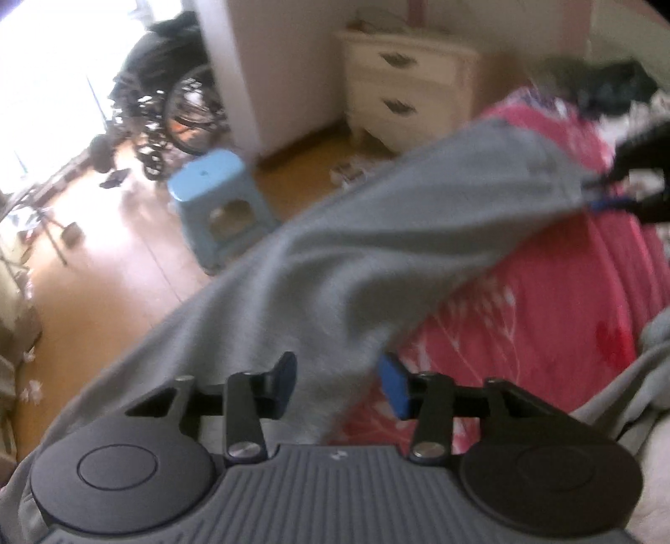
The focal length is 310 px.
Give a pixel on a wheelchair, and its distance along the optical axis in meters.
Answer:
(168, 105), 1.110 meters

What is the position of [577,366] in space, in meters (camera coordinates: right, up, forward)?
(0.211, -0.069, 0.210)

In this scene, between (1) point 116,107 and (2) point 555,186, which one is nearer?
(2) point 555,186

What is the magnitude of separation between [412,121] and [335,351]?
1009 millimetres

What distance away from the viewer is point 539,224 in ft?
0.964

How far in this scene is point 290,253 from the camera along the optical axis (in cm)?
29.2

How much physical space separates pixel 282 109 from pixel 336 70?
0.287 meters

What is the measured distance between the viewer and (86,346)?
33.37 inches

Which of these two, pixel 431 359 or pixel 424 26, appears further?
pixel 424 26

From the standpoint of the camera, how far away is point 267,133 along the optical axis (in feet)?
3.740

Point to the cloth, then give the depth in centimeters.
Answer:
(377, 234), 29.6 centimeters

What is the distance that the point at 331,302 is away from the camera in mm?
253

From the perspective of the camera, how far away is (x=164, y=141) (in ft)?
4.295

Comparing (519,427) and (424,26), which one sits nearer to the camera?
(519,427)

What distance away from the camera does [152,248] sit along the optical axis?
3.575 ft

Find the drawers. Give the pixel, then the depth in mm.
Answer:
(402,88), 891 mm

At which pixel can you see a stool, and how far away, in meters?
(214, 197), 0.824 meters

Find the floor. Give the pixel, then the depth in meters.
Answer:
(105, 268), 1.066 meters

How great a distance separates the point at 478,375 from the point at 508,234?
159 millimetres

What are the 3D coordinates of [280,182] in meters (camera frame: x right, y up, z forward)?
(-0.216, 0.414, 1.189)

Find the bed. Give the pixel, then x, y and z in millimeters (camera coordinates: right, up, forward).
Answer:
(557,293), at (212, -6, 248)

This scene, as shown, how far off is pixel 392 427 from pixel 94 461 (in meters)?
0.180

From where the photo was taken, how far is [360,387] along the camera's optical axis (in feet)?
0.671
